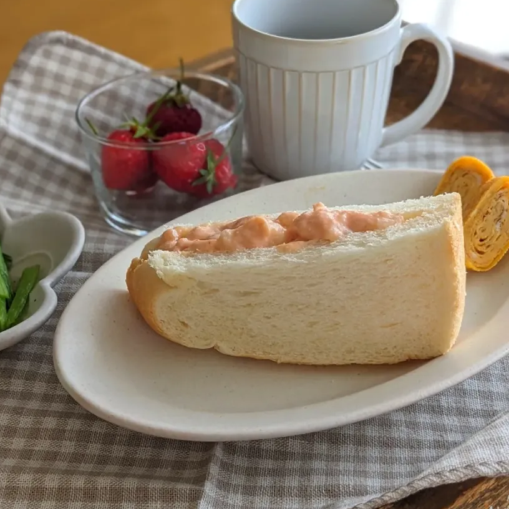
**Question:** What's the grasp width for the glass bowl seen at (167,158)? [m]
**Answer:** 0.078 m

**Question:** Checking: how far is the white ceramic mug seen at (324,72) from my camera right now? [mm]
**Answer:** 528 mm

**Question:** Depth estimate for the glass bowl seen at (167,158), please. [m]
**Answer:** 0.532 m

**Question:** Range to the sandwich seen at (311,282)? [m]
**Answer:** 0.440 m

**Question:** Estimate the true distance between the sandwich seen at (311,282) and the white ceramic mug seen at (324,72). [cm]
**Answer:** 12.7 cm

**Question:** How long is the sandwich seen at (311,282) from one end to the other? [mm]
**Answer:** 127 mm

